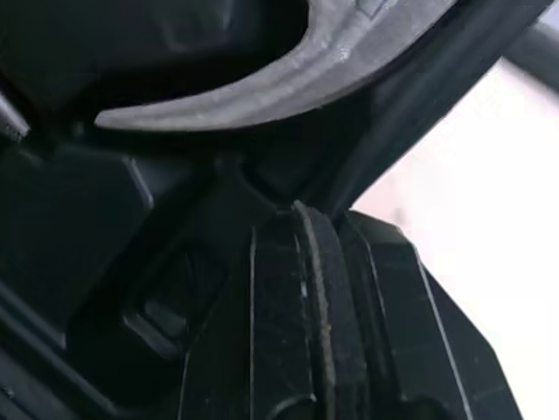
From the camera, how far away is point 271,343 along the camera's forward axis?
0.197 ft

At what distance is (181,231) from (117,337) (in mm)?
28

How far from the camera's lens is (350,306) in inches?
2.53

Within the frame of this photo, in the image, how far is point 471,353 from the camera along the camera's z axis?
62mm

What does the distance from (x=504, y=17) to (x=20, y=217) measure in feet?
0.299

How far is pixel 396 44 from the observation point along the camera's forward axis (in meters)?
0.080

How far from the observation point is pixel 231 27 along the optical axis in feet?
0.275

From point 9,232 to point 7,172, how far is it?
0.012 metres

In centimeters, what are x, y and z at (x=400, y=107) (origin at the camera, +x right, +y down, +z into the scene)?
(2.0, -1.6, 9.0)

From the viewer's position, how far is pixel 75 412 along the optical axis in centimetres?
11.7

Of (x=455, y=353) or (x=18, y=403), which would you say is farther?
(x=18, y=403)

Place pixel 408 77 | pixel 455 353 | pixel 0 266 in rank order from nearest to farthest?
1. pixel 455 353
2. pixel 408 77
3. pixel 0 266

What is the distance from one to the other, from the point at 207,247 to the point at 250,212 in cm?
1.2

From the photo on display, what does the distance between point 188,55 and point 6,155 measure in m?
0.041

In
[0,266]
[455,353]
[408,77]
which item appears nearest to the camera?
[455,353]

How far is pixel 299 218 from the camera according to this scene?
80 mm

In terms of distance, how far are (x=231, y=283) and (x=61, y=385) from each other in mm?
64

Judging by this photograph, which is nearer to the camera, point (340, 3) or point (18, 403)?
point (340, 3)

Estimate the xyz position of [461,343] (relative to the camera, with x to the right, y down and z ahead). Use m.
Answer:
(0.021, 0.015, 0.062)

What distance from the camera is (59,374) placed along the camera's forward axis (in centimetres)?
11.4

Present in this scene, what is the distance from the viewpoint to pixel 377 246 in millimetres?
73

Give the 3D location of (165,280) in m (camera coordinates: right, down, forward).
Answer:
(-0.024, 0.015, 0.115)

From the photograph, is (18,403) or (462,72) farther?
(18,403)
